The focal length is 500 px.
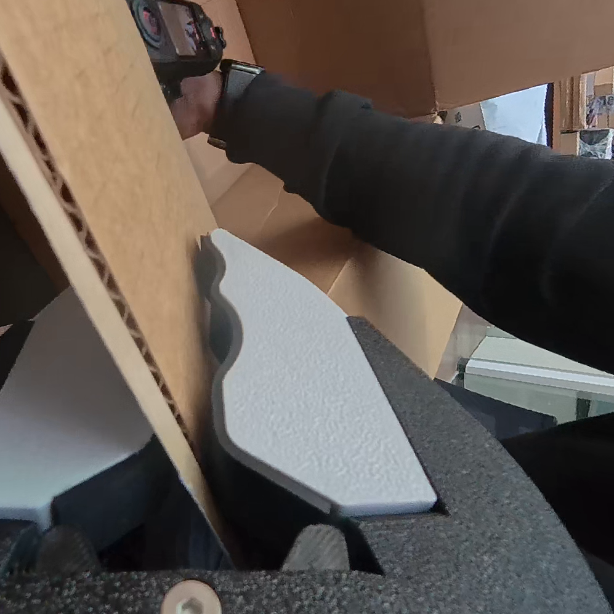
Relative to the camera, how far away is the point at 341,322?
0.099m

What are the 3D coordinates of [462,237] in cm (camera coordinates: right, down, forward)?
(9.3, -4.6, 34.8)

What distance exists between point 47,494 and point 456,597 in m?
0.049

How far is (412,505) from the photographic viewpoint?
0.070m

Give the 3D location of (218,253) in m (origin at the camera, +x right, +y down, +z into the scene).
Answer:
(-0.021, -0.013, 0.113)

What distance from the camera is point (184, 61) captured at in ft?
0.861

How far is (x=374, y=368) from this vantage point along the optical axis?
90mm

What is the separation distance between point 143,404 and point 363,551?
0.034m

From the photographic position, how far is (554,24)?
0.507m

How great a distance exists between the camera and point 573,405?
14.497ft

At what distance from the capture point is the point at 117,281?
0.068 m

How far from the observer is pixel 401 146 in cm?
34.9

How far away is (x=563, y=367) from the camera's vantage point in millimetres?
4764

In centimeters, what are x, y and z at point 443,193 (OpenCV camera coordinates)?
(8.1, -7.5, 34.4)
